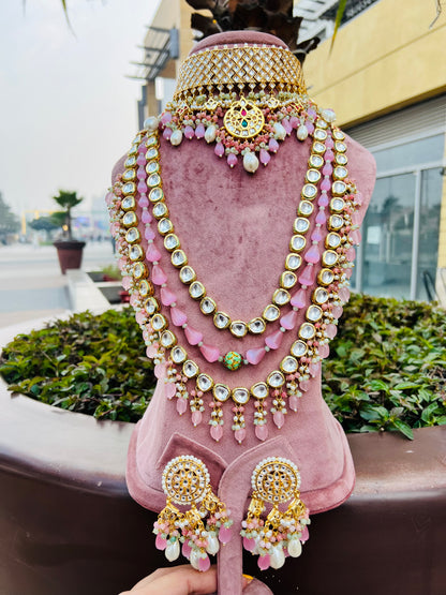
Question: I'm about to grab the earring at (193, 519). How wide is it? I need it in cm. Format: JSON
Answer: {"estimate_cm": 5.5}

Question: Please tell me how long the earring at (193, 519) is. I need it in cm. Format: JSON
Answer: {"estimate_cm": 8.8}

